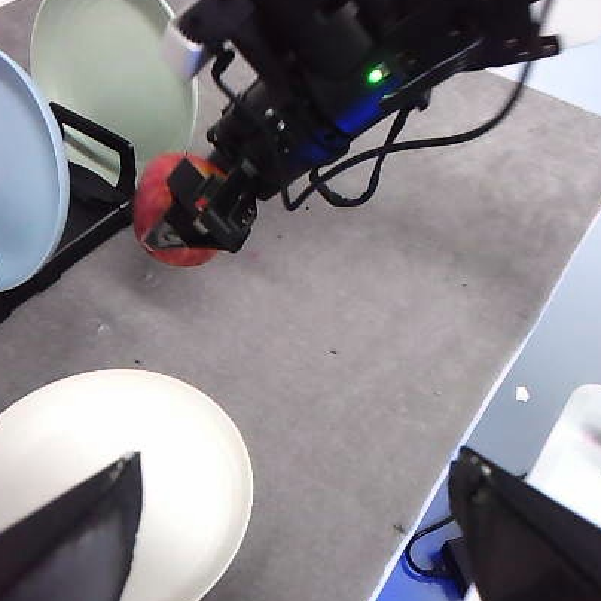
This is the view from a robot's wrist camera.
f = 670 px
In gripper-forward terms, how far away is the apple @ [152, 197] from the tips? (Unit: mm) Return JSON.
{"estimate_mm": 370}
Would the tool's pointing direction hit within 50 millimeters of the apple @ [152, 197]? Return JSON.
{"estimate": false}
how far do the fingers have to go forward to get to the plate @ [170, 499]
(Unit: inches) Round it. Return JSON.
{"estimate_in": 12}
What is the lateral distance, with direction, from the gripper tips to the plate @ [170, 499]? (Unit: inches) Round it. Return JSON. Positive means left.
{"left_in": 4}
